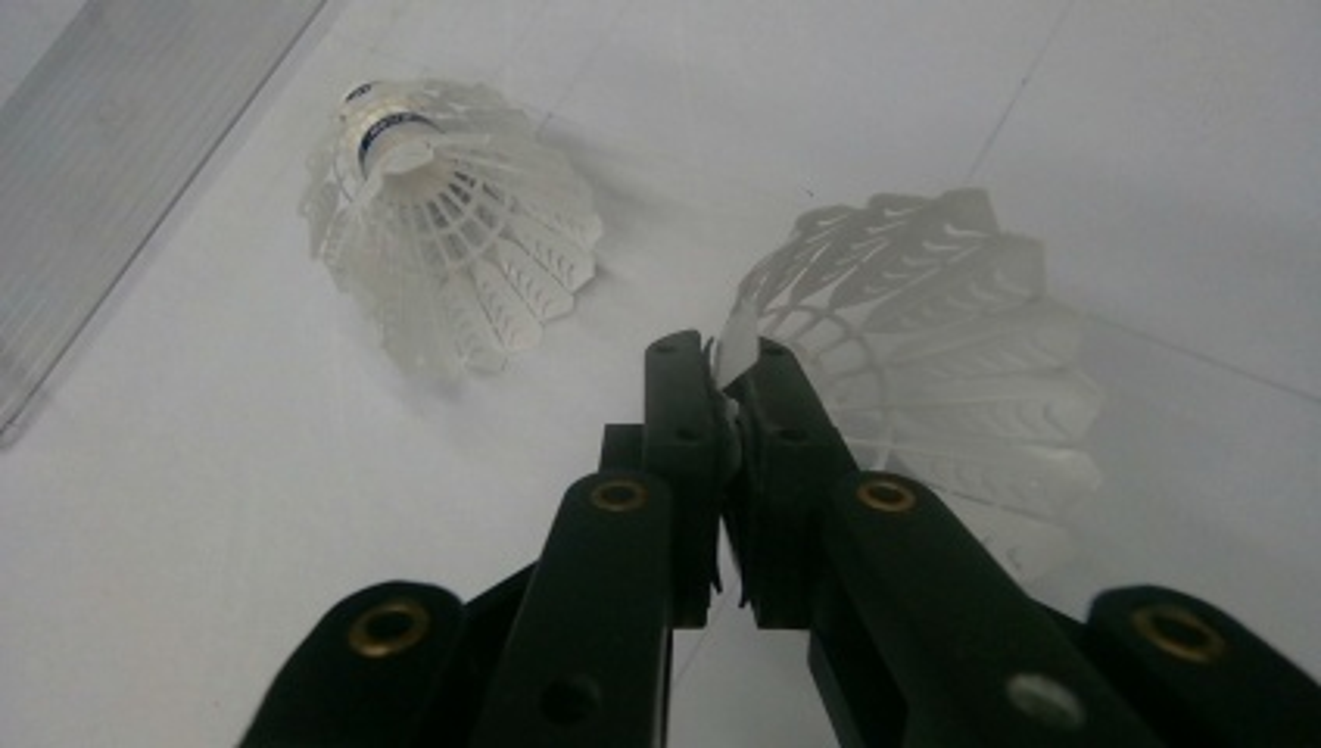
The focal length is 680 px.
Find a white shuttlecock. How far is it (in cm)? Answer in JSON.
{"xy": [447, 207], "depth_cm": 20.1}
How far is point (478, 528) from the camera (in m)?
0.17
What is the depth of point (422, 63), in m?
0.24
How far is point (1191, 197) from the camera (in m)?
0.14
